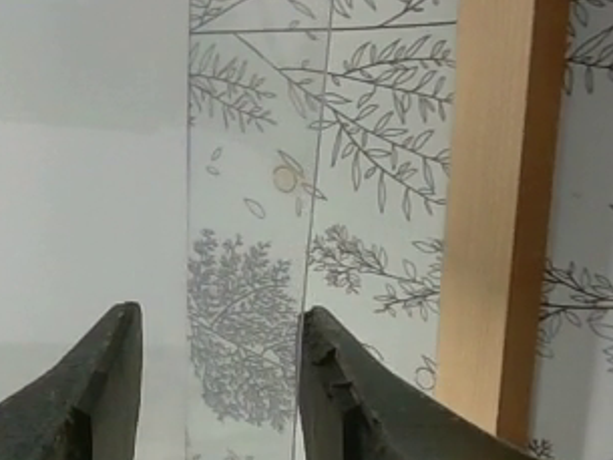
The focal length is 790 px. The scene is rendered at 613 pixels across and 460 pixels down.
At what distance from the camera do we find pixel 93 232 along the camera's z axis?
0.27m

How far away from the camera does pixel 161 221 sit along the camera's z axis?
0.25 m

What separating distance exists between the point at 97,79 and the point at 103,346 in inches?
6.05

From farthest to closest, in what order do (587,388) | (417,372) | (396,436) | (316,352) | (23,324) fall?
(23,324) → (417,372) → (587,388) → (316,352) → (396,436)

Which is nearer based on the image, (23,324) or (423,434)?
(423,434)

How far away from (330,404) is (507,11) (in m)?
0.09

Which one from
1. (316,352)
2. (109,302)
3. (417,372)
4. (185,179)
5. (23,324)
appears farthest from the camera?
(23,324)

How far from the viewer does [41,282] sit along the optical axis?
291 mm

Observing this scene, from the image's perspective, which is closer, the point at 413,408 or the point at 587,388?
the point at 413,408

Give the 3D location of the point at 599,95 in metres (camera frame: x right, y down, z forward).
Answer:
(0.060, -0.028, 0.169)

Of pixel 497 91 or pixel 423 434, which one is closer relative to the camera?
pixel 423 434

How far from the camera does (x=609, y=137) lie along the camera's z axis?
0.555 feet

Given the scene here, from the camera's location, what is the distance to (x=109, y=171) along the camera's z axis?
25.7 cm

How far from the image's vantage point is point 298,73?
20.8 centimetres

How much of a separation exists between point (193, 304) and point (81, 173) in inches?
2.45

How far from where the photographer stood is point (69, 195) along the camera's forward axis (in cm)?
27.1

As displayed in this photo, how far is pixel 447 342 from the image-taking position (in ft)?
0.58

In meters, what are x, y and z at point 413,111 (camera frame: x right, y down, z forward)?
(0.025, -0.028, 0.192)

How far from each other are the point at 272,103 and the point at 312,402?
0.368 feet

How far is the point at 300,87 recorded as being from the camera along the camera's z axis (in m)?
0.21

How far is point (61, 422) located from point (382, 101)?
129 mm

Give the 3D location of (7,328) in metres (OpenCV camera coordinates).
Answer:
(-0.123, 0.040, 0.312)

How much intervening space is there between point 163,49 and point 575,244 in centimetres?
12.8
